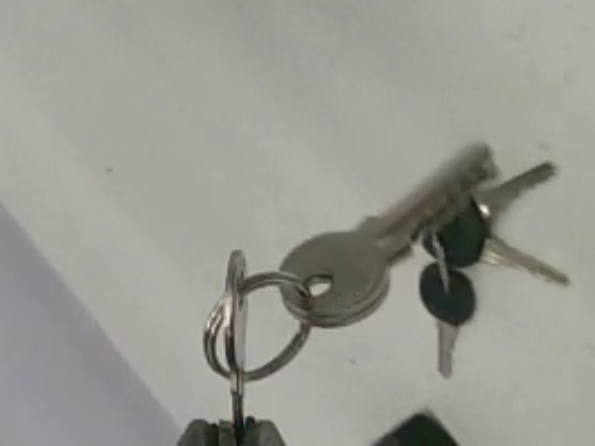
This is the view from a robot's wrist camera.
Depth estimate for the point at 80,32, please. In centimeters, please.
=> ~52.8 centimeters
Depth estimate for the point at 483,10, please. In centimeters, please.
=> ~31.4 centimeters
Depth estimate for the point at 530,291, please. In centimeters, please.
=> ~35.1 centimeters
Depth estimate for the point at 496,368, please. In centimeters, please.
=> ~38.3 centimeters
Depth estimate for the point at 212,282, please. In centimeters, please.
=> ~54.0 centimeters
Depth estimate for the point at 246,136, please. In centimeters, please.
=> ~44.7 centimeters
